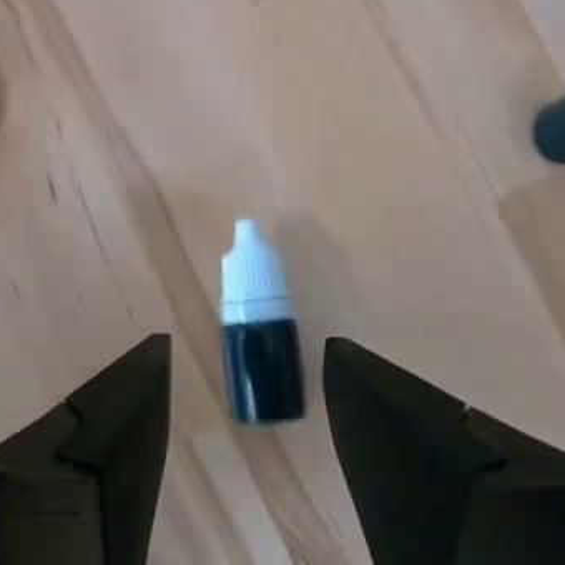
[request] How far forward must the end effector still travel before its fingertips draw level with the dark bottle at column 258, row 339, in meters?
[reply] 0.017
